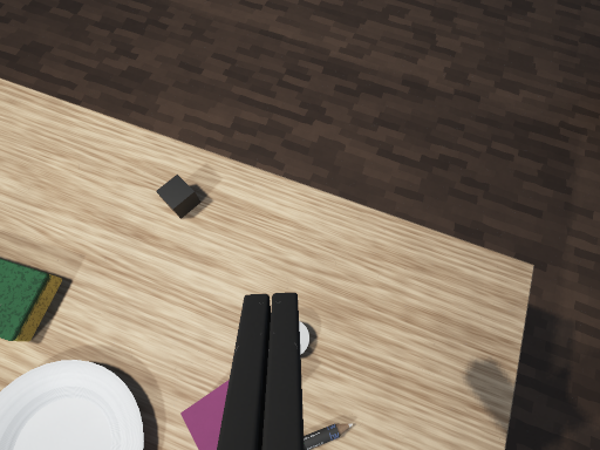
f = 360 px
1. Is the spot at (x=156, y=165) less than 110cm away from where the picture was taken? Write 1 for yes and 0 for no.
1
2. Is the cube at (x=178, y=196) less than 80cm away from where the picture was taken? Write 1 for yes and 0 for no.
1
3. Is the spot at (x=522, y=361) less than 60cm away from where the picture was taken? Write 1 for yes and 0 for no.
0
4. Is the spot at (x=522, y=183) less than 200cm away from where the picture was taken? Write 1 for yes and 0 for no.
1
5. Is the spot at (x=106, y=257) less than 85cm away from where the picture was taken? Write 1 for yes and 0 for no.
1
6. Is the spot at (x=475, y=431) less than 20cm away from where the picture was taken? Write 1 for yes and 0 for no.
0
